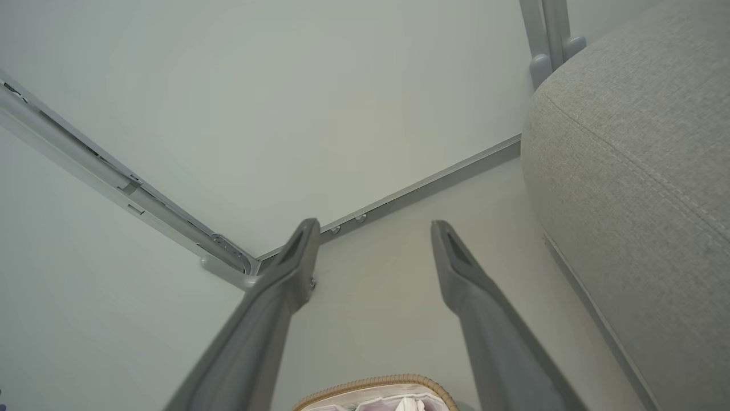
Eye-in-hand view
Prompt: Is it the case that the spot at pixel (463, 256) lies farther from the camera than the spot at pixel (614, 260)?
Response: Nope

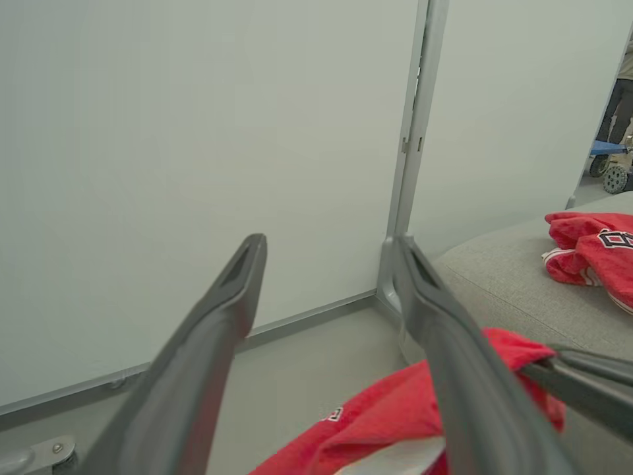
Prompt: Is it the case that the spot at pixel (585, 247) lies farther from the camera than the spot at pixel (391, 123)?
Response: Nope

